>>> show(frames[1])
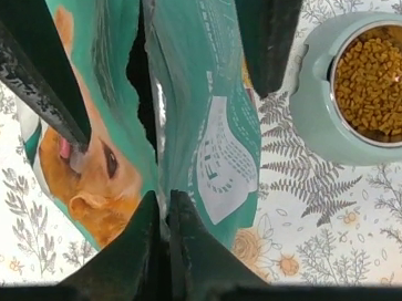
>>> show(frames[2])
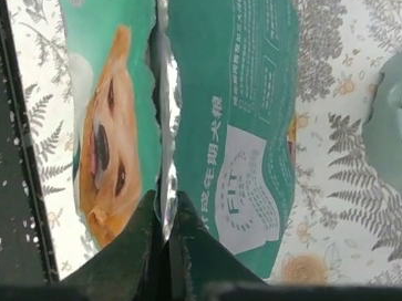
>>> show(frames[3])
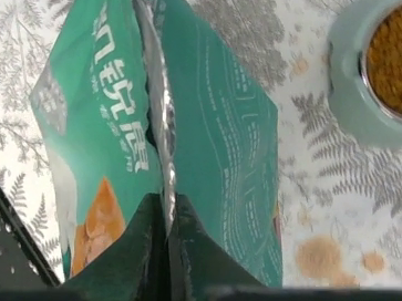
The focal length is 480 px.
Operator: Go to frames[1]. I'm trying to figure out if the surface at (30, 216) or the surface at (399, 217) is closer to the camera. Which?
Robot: surface at (30, 216)
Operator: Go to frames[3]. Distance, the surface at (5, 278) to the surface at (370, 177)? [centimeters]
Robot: 38.4
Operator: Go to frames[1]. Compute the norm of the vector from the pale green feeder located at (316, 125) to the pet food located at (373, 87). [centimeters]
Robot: 7.1
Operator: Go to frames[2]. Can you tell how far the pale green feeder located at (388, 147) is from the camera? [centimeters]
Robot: 46.3
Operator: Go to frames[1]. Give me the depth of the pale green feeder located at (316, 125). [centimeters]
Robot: 47.3
